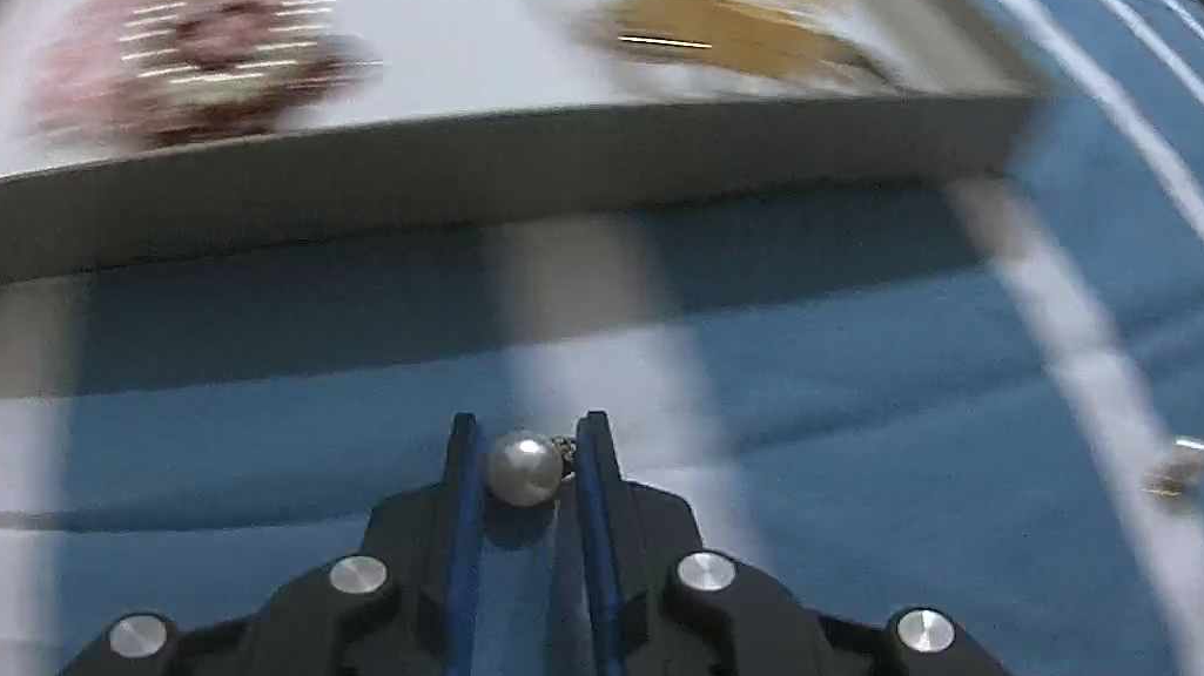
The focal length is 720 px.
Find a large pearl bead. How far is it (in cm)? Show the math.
Pixel: (523, 461)
Opposite edges: (525, 431), (525, 507)
Size in the image = 507 − 431 = 76 px
True size ≈ 1.3 cm
Depth = focal length × true size ÷ size in the image = 720 × 1.3 ÷ 76 = 12.3 cm
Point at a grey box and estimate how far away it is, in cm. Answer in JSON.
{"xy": [464, 133], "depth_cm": 13.4}
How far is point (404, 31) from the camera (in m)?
0.207
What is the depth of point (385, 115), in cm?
18.1
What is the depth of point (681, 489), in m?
0.123
